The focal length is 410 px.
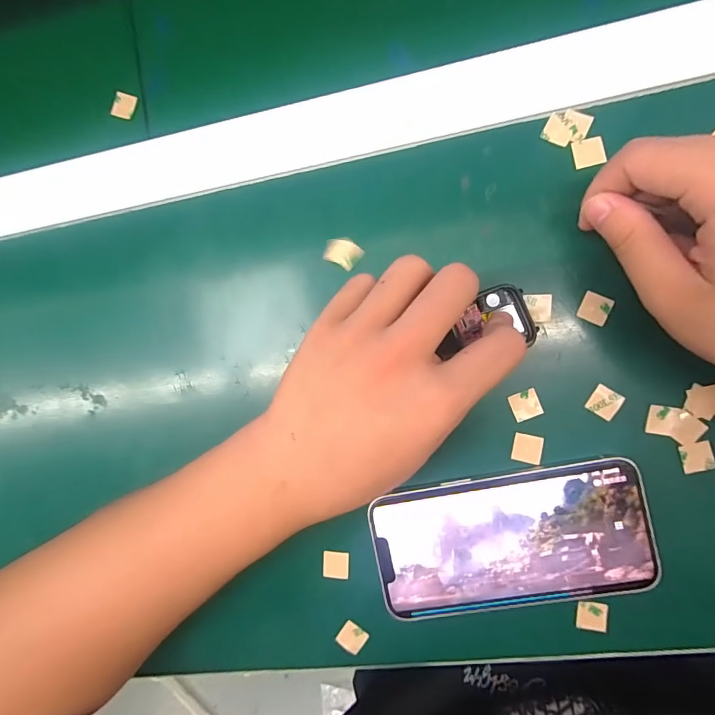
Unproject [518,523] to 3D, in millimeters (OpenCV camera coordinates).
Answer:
(87, 90, 220)

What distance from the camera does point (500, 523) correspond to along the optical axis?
221mm

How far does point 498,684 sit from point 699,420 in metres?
0.193

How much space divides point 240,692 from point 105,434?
3.871 feet

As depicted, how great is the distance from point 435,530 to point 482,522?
0.026 m

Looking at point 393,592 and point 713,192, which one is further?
point 393,592

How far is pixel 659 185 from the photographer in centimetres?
16.4

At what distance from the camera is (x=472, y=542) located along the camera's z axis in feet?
0.732

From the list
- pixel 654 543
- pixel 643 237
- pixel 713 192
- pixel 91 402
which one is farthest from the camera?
pixel 91 402

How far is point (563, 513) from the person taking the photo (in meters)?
0.217

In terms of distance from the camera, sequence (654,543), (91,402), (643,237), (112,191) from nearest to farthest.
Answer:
(643,237)
(654,543)
(91,402)
(112,191)

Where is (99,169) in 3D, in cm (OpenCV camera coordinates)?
(-51.0, -37.1, 80.0)

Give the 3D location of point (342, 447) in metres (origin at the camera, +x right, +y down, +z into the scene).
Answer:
(-0.006, 0.038, 0.173)

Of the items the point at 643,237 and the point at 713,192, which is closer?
the point at 713,192

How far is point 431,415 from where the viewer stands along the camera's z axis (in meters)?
0.165

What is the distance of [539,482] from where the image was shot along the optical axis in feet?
0.723

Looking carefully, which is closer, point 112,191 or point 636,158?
point 636,158

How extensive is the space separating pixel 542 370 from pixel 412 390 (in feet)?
0.330

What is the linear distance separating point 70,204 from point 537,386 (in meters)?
0.884

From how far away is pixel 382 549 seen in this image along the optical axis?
0.228 m

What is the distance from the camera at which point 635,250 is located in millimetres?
179

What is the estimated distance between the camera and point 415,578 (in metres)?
0.227

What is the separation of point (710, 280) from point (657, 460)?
0.106 meters
